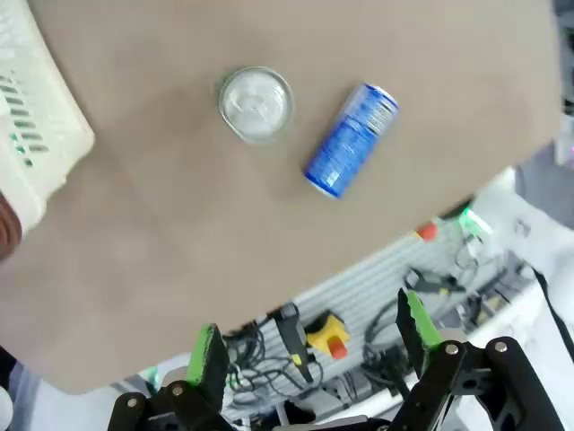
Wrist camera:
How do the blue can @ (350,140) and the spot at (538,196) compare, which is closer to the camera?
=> the blue can @ (350,140)
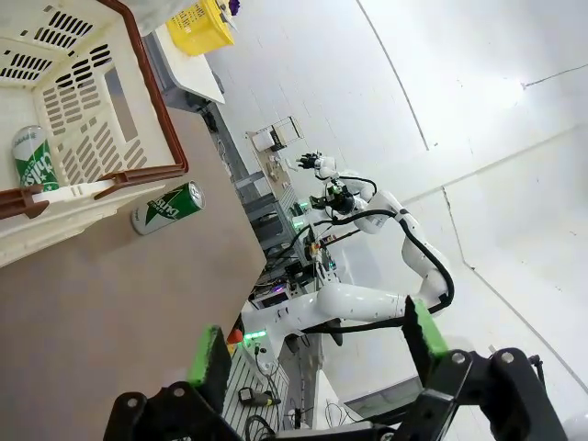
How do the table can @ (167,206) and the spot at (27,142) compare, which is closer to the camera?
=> the spot at (27,142)
